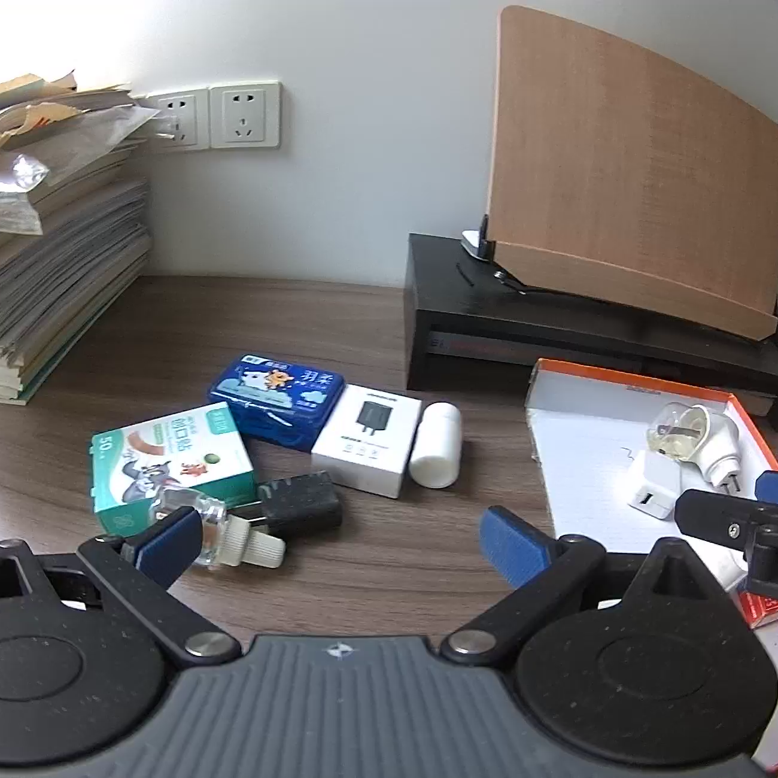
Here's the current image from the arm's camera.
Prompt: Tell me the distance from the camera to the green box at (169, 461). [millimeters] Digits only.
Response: 256

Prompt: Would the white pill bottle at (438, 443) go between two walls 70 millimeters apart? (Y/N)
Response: Y

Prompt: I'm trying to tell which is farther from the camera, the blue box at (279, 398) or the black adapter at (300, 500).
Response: blue box

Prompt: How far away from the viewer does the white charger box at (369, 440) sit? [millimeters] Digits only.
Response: 286

